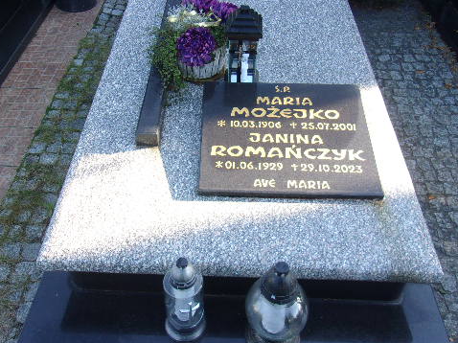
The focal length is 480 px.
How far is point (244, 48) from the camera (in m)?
1.52
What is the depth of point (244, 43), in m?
1.52
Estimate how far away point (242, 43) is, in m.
1.52
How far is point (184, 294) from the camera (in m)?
1.11
